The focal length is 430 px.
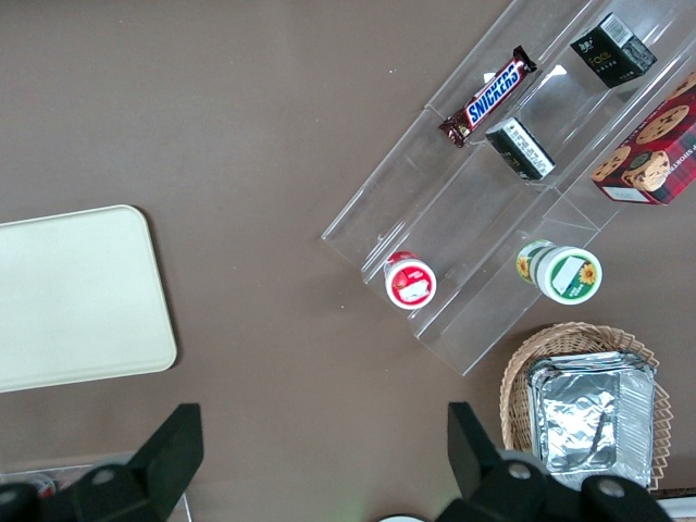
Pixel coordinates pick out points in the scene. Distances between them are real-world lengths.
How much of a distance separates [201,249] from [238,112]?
0.200 meters

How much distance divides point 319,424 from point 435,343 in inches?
8.75

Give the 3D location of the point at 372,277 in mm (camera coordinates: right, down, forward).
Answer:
(25, 28, 609)

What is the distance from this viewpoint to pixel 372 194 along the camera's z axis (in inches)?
23.78

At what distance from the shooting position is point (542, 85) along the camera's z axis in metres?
0.561

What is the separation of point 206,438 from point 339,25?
2.076ft

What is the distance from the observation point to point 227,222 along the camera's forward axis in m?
0.618

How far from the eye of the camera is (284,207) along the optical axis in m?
0.612

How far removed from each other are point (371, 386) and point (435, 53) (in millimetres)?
480

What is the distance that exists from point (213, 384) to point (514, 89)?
0.586m

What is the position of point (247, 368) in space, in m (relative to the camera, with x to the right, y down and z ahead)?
(-0.164, 0.169, 0.659)

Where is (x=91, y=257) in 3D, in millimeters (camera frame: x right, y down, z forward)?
(-382, -1, 631)

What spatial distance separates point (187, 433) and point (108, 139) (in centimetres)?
59.4

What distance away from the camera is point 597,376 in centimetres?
58.1

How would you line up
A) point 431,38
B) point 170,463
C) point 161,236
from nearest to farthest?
point 170,463
point 431,38
point 161,236

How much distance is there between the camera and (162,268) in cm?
63.3

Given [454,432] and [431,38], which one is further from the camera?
[431,38]

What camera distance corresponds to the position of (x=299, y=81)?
0.579 metres

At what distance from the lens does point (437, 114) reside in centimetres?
57.8

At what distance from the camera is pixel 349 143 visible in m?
0.594

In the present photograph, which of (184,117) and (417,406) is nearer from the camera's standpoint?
(184,117)

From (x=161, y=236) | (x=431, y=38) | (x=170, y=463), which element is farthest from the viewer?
(x=161, y=236)
